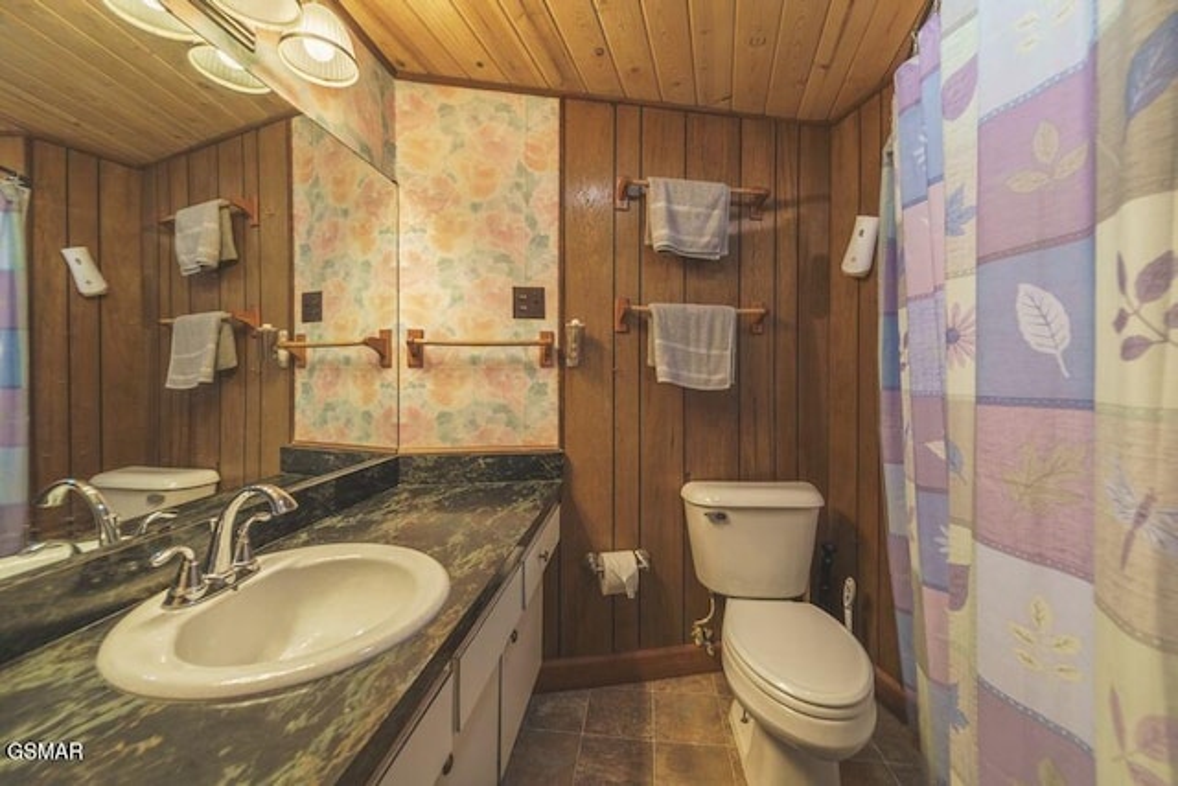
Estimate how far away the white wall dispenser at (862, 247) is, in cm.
147.5
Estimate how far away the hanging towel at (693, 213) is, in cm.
151.2
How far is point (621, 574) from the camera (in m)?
1.473
